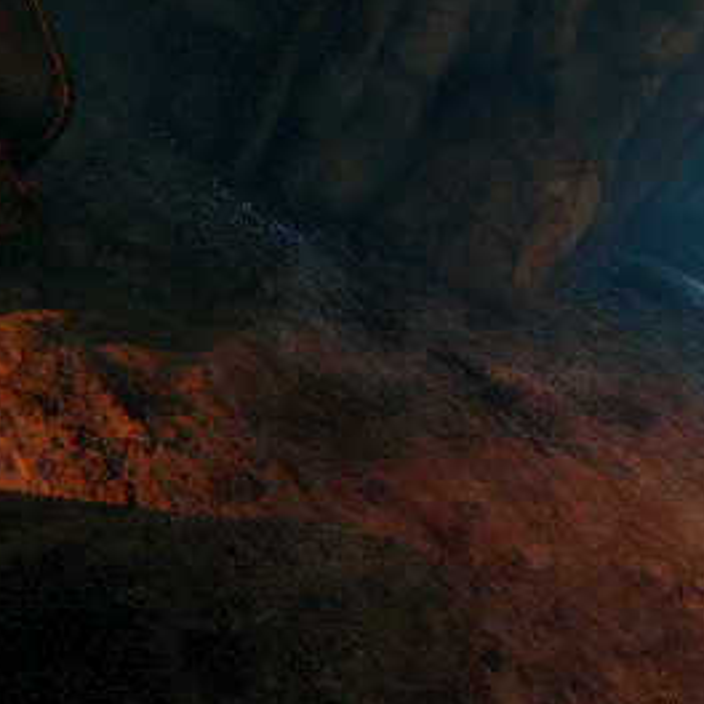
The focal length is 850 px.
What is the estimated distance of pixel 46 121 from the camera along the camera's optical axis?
3.70m

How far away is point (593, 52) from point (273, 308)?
707cm

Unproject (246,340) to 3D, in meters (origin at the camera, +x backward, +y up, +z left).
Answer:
(-4.49, 0.05, 0.58)

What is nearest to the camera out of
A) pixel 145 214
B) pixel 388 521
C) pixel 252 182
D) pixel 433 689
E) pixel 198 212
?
pixel 433 689

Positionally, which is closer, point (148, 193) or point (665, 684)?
point (665, 684)

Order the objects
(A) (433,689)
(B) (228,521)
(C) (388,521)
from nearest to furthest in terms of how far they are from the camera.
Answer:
(A) (433,689), (B) (228,521), (C) (388,521)

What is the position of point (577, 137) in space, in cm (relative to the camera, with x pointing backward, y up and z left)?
(-820, 184, -189)

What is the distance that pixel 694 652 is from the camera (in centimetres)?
426

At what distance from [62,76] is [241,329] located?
153 cm

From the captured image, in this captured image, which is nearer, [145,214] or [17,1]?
[17,1]

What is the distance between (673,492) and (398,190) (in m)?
3.46

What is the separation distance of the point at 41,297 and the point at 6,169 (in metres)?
0.71

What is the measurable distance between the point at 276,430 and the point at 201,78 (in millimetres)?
4137

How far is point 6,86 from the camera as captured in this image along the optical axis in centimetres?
345

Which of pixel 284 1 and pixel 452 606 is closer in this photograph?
pixel 452 606

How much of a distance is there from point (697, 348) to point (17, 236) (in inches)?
320

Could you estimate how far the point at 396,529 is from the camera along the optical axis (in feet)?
12.4

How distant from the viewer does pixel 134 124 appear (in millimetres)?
6769

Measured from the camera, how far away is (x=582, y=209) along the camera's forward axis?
8.13m

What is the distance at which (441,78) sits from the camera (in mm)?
8653

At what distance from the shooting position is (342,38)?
6403 millimetres

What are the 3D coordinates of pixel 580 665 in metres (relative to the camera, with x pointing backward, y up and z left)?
(-3.66, -1.32, -0.93)

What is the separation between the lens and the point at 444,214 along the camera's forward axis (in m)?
7.64
